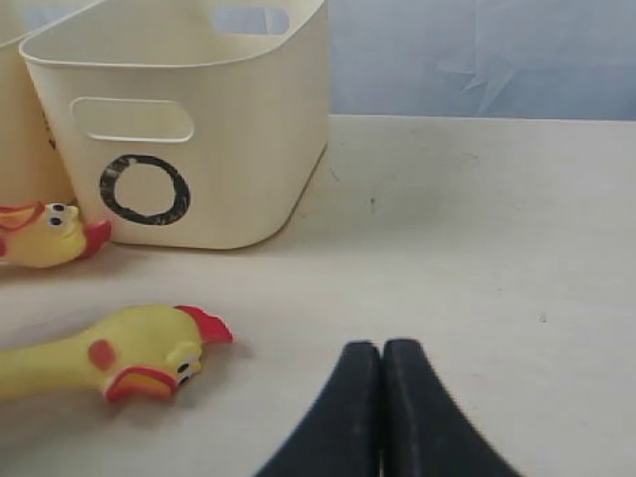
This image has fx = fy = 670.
> How far must the fingertips go to be at the rubber chicken near column 35, row 235, in centimeters?
39.9 centimeters.
